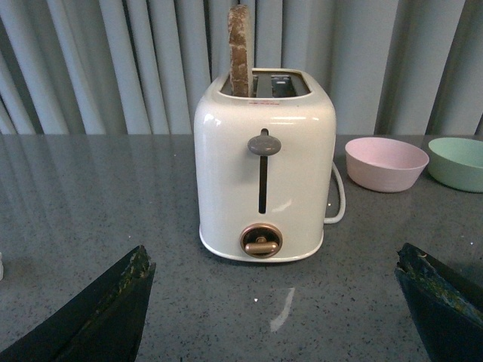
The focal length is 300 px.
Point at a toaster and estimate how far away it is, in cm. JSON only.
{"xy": [264, 146], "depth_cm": 21.5}
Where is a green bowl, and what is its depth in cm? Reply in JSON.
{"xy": [455, 165], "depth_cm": 41.6}
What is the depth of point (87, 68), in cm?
58.8
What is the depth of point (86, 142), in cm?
61.1
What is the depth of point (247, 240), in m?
0.275
